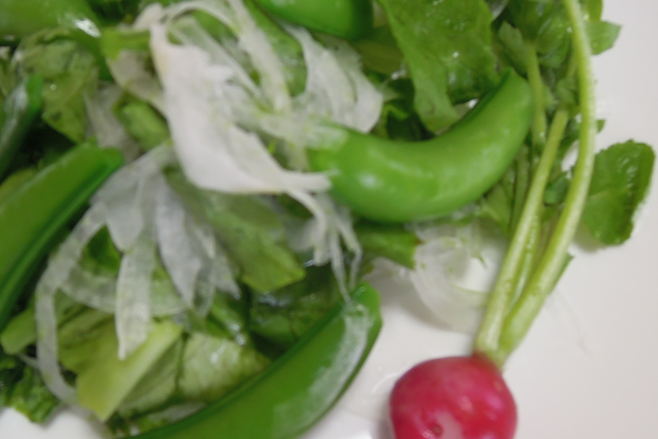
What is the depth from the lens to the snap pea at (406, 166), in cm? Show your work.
Edges: (312, 169), (530, 89)
Real span across the line of sight ~ 5.1 cm
Span in the image = sqrt((530 - 312)**2 + (169 - 89)**2) = 232 px
Focal length ~ 680 px
Distance from the camera = focal length * real span / span in the image = 680 * 5.1 / 232 = 14.9 cm
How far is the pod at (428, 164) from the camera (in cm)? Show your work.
Edges: (312, 169), (530, 89)
Real span across the line of sight ~ 5.1 cm
Span in the image = sqrt((530 - 312)**2 + (169 - 89)**2) = 232 px
Distance from the camera = focal length * real span / span in the image = 680 * 5.1 / 232 = 14.9 cm
